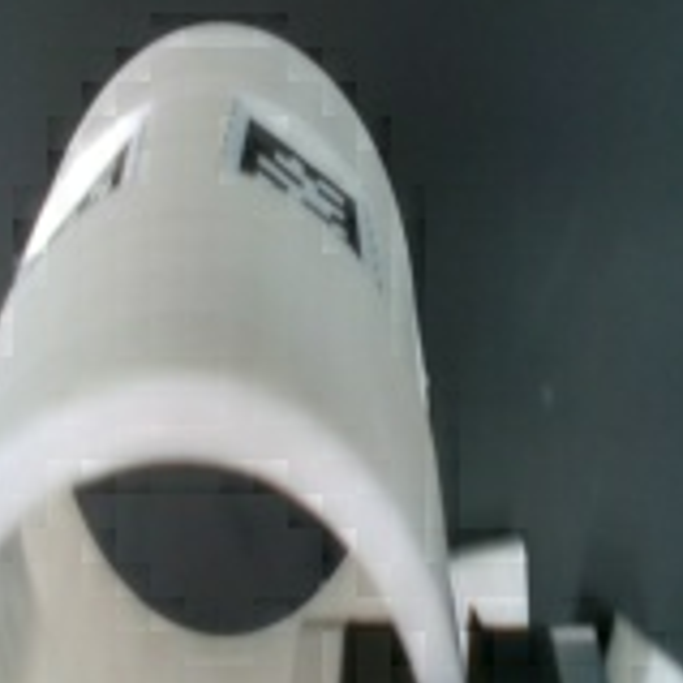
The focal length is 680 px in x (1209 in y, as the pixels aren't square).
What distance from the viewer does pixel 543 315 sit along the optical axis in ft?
0.949

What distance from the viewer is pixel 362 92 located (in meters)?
0.276

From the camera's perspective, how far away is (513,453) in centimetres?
29.1

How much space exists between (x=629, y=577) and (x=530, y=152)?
118 mm

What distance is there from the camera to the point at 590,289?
0.291 meters

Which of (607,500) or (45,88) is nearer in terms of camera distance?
(45,88)

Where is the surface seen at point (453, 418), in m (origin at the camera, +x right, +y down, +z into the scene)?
(0.048, 0.019, 0.287)

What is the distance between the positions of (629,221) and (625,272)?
0.013 meters

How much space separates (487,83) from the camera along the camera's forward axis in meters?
0.281

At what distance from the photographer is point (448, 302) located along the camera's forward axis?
28.4 cm

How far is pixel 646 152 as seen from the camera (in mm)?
290

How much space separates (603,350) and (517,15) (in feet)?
0.299

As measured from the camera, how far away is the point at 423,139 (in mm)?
280

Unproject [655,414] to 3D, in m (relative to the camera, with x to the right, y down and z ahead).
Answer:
(0.141, 0.019, 0.297)

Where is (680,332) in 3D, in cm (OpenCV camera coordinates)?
(15.3, -0.2, 29.6)

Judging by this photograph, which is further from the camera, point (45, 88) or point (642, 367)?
point (642, 367)

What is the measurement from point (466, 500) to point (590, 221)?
0.088 meters

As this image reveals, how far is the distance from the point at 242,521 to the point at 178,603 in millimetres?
30

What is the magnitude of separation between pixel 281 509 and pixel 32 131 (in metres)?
0.124

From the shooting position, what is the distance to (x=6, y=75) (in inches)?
10.31
